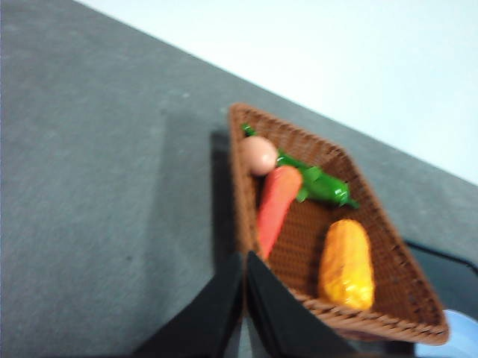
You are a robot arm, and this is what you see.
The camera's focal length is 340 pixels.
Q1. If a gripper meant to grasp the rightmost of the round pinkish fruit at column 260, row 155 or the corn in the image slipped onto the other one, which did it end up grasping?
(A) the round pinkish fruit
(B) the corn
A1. A

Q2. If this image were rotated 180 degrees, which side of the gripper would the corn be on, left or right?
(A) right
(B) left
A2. B

